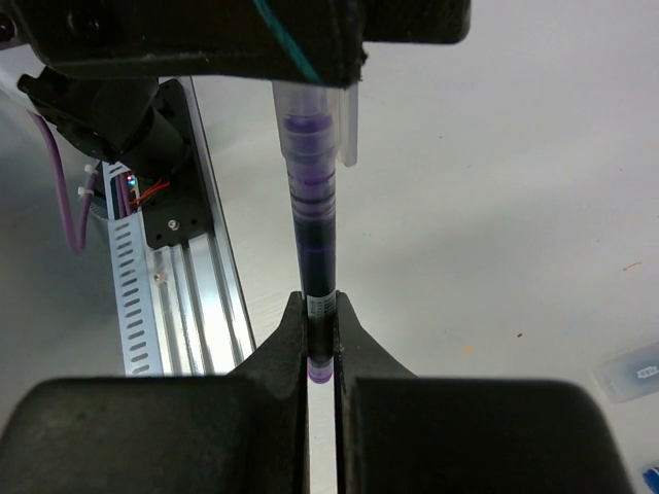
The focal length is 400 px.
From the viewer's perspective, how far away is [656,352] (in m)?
0.279

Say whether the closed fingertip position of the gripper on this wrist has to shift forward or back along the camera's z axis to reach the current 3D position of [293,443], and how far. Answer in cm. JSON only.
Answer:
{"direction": "back", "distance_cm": 9.4}

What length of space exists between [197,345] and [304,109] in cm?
33.4

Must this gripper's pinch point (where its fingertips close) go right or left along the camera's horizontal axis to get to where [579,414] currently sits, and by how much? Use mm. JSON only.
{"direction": "right", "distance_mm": 23}

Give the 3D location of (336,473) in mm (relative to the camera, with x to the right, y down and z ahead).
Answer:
(1, 38, 68)

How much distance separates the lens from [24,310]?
42.8 cm

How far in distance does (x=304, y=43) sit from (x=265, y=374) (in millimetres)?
59

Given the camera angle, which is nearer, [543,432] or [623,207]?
[543,432]

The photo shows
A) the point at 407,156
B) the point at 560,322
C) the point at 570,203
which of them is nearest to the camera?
the point at 560,322

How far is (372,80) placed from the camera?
1.330 ft

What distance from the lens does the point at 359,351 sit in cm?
9.2

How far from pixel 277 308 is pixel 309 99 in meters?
0.300

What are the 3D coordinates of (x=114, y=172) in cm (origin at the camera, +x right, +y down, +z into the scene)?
(-24.2, -8.6, 45.5)

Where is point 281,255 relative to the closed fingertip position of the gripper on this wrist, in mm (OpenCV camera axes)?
(-41, -14, 223)

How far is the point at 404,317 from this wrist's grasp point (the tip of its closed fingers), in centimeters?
19.4

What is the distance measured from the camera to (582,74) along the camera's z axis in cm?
35.3

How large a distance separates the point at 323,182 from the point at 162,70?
0.036 meters

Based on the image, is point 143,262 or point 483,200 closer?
point 483,200

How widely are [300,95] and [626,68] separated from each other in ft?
1.315

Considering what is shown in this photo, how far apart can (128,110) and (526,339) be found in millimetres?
359

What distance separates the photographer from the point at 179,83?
0.462 meters

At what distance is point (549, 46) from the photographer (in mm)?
369

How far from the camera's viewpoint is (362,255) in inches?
13.89

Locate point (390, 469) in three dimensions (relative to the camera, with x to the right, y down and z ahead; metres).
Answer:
(0.005, 0.017, 0.030)

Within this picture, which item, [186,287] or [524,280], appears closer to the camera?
[524,280]

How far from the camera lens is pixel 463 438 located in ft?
0.103

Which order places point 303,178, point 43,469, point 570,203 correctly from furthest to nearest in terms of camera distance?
point 570,203 > point 303,178 > point 43,469
